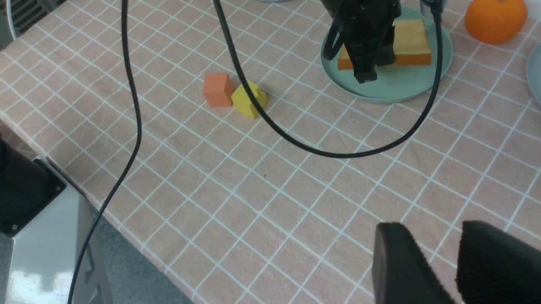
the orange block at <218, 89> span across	47 mm
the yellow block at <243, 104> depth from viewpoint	548 mm
